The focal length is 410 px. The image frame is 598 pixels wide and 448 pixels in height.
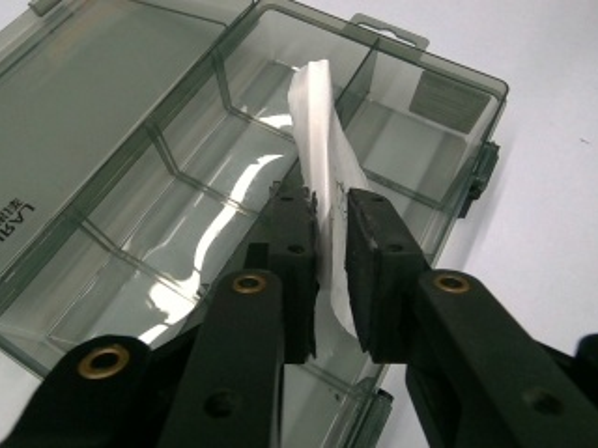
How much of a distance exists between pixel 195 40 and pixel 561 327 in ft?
0.79

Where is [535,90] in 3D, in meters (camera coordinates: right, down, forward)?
(0.139, -0.078, 0.235)

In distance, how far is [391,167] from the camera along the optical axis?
0.21 metres

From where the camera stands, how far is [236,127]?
0.22m

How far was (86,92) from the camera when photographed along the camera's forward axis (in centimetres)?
22.6

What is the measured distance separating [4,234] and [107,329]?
61 millimetres

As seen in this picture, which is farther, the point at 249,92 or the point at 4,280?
the point at 249,92

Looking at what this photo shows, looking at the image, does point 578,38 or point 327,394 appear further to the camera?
point 578,38

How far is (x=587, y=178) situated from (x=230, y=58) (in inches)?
7.71

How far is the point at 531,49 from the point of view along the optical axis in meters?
0.25

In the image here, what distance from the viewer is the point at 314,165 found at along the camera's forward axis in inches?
4.45

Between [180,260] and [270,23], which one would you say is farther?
[270,23]

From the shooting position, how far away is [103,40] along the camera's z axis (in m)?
0.24

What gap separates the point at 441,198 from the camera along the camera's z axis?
0.661 ft

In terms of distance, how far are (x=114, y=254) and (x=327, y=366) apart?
0.11 m

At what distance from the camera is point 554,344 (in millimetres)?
172

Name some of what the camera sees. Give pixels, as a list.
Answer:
- open box (94, 159)

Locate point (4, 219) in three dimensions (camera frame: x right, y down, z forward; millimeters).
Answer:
(-130, -2, 179)
